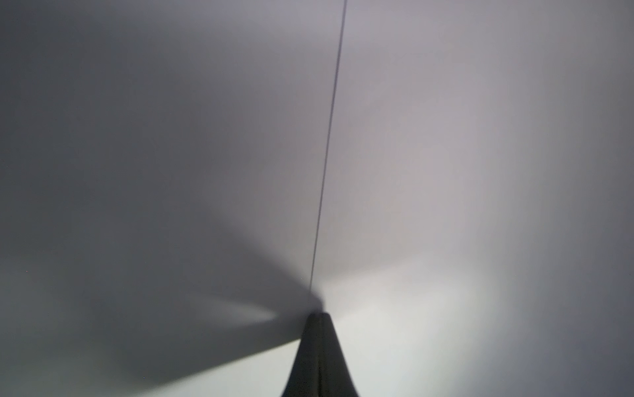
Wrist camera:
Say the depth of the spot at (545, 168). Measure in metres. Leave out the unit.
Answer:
0.116
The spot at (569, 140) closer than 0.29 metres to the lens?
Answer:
Yep.
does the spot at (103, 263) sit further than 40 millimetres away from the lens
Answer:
Yep.
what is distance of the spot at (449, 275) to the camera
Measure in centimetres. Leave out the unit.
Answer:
11.5
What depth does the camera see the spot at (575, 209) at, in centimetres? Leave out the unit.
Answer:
14.0
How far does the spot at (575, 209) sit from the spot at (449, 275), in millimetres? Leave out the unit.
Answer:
103
